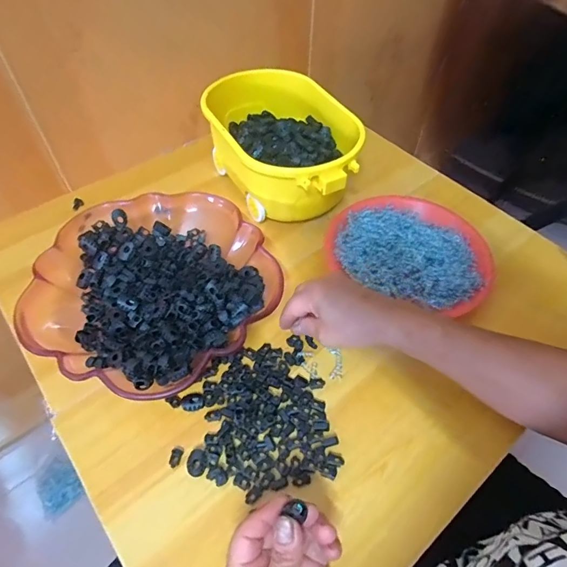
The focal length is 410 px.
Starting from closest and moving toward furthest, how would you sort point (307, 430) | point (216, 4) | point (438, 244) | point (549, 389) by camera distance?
point (549, 389)
point (307, 430)
point (438, 244)
point (216, 4)

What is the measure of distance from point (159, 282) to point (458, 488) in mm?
356

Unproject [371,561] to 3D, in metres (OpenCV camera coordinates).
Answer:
(0.074, 0.234, 0.346)

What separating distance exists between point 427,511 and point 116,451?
0.924ft

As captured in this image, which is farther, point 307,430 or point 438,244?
point 438,244

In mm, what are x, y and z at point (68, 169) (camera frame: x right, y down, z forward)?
(-300, -159, 575)

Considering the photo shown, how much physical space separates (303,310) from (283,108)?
360 mm

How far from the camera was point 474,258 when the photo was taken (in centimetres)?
48.3

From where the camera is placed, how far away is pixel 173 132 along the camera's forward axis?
2.125 feet

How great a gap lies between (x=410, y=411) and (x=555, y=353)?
0.138 meters

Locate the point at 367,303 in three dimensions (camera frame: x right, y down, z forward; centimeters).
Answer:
(7.5, 1.8, 37.0)

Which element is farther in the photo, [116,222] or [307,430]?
[116,222]

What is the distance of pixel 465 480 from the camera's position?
0.366 metres

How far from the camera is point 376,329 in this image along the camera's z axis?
36.3 centimetres

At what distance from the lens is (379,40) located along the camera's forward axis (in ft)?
3.733

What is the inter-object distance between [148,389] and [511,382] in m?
0.309

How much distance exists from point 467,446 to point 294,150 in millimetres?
389

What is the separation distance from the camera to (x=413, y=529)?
1.147 ft

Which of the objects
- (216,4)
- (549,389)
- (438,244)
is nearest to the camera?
(549,389)

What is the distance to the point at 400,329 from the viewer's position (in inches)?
14.10

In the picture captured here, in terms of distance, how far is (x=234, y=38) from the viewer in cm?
62.3

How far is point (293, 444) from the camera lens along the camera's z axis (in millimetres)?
380
